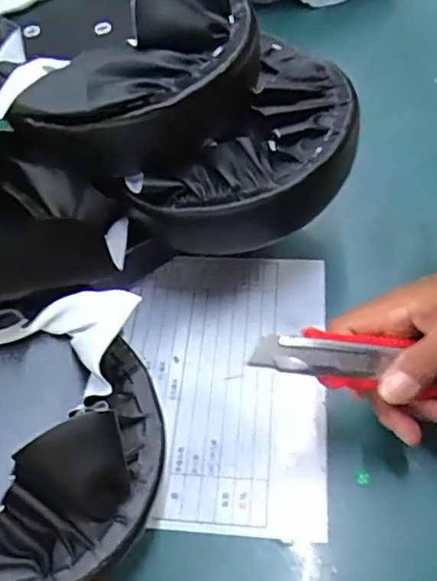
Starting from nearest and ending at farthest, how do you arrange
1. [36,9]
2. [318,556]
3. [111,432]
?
[111,432]
[318,556]
[36,9]

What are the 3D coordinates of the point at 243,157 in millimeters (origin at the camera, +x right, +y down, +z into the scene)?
(15, -81, 369)

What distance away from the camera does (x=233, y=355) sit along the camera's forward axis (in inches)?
16.57

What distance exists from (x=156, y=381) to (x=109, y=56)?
20.8 centimetres

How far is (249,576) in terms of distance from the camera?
1.095 ft

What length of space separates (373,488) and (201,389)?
4.95 inches

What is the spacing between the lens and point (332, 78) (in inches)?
16.15

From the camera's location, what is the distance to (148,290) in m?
0.460

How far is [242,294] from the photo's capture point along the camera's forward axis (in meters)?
0.453

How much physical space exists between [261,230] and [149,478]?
0.164 meters

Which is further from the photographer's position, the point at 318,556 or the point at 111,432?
the point at 318,556

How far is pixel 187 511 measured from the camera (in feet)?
1.171

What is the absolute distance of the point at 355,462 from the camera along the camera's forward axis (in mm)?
371

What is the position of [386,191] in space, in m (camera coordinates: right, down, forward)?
(0.138, -0.081, 0.502)

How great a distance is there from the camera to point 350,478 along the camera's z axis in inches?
14.30

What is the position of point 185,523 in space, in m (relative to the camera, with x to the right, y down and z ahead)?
(-0.020, 0.138, 0.352)

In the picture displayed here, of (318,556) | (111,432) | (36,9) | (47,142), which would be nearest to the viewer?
(111,432)

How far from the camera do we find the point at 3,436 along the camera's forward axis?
0.313m

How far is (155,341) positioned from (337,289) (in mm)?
143

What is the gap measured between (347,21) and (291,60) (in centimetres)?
31.0

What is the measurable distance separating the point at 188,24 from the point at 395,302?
201 mm

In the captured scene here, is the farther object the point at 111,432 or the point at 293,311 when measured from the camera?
the point at 293,311
